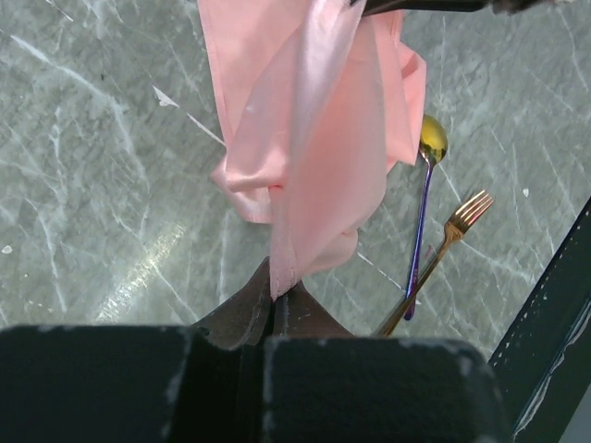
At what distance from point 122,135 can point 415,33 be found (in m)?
0.304

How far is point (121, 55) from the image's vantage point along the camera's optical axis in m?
0.310

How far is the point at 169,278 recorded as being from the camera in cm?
31.4

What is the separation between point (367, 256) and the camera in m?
0.355

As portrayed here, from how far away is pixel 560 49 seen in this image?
1.352 ft

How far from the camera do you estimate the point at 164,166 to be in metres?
0.315

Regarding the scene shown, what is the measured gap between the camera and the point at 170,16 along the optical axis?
1.048 ft

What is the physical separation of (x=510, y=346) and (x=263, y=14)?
1.390ft

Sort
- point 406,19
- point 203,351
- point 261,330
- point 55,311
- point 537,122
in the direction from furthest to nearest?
point 537,122 → point 406,19 → point 55,311 → point 261,330 → point 203,351

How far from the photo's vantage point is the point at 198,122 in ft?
1.058

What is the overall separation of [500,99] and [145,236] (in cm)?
39.1

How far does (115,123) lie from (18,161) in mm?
81

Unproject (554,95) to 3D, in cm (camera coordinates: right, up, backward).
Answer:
(29.5, 14.3, -40.8)

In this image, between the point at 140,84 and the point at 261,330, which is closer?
the point at 261,330

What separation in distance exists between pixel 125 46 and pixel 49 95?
0.246 feet

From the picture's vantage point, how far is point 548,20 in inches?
16.12

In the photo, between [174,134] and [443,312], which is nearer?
[174,134]

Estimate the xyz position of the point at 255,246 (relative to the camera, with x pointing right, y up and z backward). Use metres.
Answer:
(-0.036, -0.023, -0.331)

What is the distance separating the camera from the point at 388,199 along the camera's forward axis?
1.184 ft

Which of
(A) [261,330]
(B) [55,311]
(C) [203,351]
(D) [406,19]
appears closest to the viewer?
(C) [203,351]

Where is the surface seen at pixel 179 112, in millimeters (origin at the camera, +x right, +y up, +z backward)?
(-102, 96, -319)

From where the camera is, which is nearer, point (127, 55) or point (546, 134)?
point (127, 55)

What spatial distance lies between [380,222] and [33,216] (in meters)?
0.305
